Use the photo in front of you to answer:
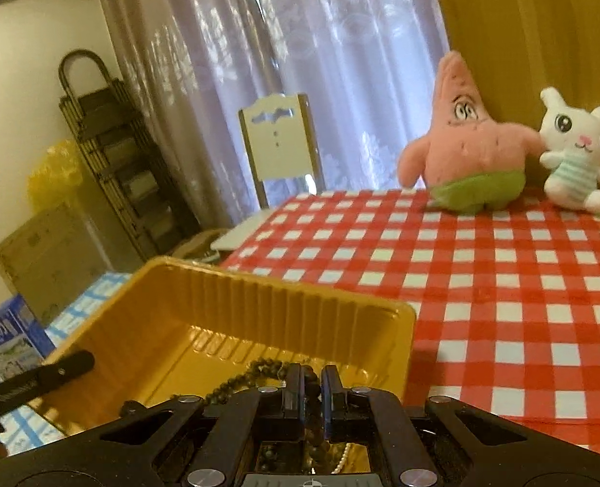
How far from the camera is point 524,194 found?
1.646ft

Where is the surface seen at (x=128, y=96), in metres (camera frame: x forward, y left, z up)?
(2.007, 1.094, 0.967)

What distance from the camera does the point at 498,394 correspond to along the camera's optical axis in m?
0.237

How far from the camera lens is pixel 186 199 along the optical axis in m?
2.229

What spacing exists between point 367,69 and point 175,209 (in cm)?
146.1

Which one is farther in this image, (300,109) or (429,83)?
(300,109)

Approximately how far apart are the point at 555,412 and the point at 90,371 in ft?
1.263

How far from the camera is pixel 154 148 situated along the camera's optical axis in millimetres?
2117

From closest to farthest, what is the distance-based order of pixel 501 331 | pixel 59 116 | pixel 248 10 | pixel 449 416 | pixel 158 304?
pixel 449 416, pixel 501 331, pixel 158 304, pixel 248 10, pixel 59 116

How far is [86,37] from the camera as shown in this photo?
176.0cm

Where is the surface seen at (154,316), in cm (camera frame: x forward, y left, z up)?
(35.2, 15.3, -7.3)

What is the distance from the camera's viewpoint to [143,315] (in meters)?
0.338

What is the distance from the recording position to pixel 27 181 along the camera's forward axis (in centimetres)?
151.1

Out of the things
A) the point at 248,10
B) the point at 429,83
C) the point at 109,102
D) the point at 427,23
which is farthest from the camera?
the point at 109,102

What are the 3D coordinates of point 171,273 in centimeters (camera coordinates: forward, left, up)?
(35.4, 13.1, -2.8)

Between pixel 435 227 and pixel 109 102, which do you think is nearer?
pixel 435 227

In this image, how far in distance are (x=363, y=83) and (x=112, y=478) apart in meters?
1.534

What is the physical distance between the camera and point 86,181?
1705 mm

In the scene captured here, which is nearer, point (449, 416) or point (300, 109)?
point (449, 416)

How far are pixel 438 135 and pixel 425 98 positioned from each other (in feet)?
3.185

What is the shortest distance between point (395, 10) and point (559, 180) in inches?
43.76

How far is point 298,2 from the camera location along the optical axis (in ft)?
4.292

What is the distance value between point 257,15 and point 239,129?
1.895ft
